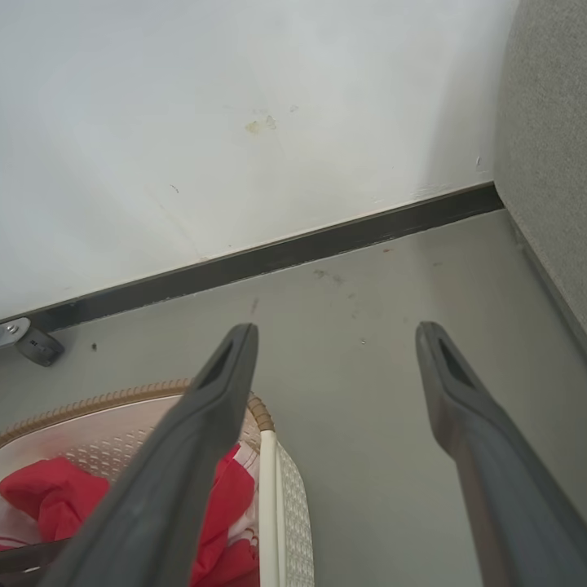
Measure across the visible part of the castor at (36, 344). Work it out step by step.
True span ≈ 5.7 cm
Endpoints: (25, 334), (55, 361)
Span in the image = sqrt((55 - 25)^2 + (361 - 334)^2) = 40 px
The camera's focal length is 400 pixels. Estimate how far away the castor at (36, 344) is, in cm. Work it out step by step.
Distance = focal length * true span / span in the image = 400 * 5.7 / 40 = 57.0 cm
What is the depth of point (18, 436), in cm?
34.9
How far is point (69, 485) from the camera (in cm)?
33.2
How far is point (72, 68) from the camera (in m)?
0.38
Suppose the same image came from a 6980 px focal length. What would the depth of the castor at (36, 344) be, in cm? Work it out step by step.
Distance = focal length * true span / span in the image = 6980 * 5.7 / 40 = 994.6 cm
